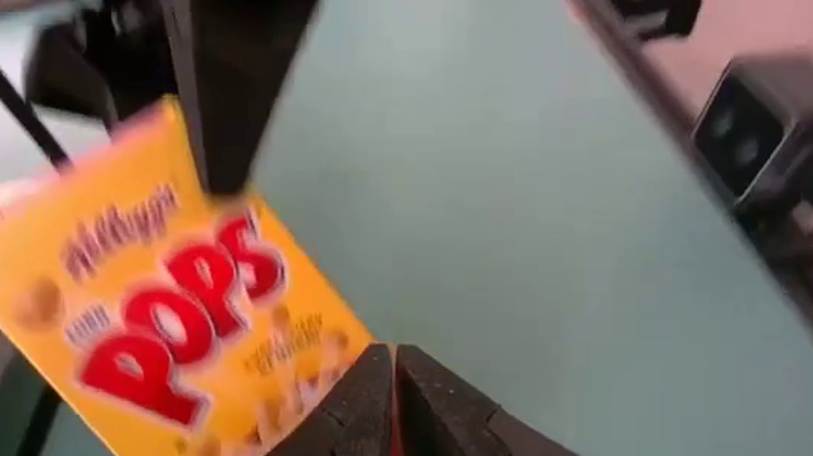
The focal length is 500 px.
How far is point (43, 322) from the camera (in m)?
0.112
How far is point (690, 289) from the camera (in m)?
0.186
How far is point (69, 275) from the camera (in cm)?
11.4
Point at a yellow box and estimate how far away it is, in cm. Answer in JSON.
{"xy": [148, 284], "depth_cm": 12.2}
